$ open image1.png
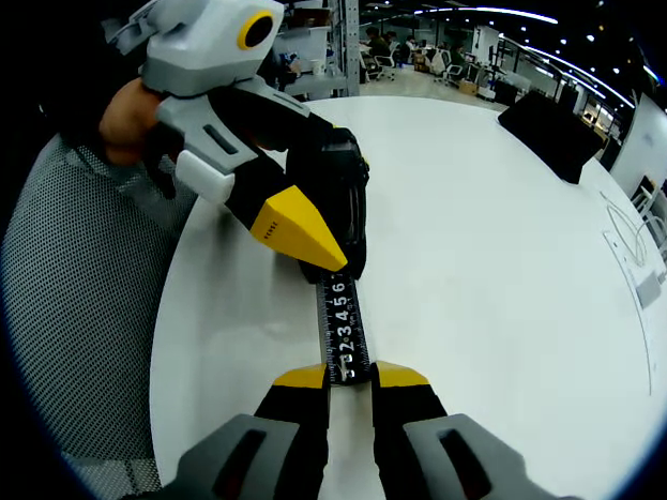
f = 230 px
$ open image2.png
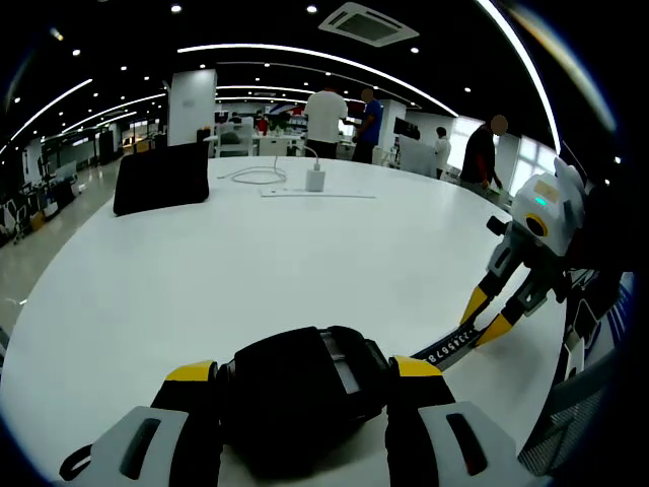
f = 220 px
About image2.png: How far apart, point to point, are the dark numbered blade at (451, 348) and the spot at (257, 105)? roughly 6874 mm
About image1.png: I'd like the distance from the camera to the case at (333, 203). roughly 117 mm
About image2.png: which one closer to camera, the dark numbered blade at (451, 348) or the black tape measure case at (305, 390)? the black tape measure case
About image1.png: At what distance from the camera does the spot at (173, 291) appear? roughly 162 mm
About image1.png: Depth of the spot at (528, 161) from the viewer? roughly 256 mm
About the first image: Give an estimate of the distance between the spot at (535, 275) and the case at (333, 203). roughly 185 mm
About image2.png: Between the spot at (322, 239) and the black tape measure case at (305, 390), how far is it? roughly 261 mm
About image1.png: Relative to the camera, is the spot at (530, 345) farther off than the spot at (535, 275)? no
